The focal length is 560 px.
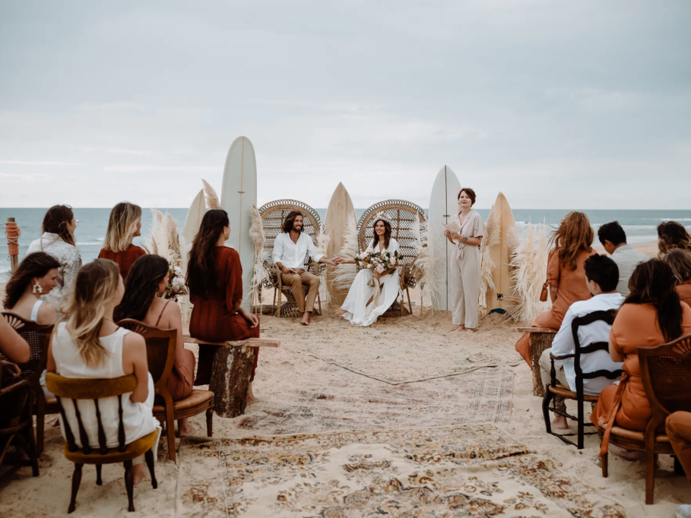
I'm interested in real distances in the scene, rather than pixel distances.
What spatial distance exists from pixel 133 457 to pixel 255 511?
0.61 metres

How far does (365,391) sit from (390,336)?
7.56 ft

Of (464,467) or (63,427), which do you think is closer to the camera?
(63,427)

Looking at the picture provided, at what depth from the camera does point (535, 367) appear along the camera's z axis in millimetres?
4457

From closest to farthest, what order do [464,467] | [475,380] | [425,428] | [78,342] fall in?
[78,342] → [464,467] → [425,428] → [475,380]

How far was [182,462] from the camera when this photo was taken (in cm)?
321

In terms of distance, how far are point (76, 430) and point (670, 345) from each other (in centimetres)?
274

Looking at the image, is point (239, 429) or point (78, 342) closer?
point (78, 342)

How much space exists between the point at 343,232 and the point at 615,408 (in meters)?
6.05

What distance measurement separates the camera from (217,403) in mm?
3994

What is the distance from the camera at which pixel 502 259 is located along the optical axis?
7.49 m

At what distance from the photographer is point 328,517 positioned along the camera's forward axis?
2.60m

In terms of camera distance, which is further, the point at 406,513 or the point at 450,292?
the point at 450,292

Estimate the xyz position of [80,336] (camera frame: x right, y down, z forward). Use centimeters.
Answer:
(-114, 34, 246)

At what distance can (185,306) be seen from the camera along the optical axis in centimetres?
754

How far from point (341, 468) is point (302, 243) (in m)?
5.18

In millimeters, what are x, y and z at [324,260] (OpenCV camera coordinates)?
(-304, 17, 8097)

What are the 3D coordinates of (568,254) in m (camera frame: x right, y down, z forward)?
(1.73, -0.03, 4.31)

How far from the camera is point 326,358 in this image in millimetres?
5867

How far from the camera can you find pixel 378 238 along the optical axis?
8060mm

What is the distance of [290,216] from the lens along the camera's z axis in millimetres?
7949

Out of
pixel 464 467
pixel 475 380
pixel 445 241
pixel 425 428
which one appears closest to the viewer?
pixel 464 467

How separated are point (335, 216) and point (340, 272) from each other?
2.93 feet
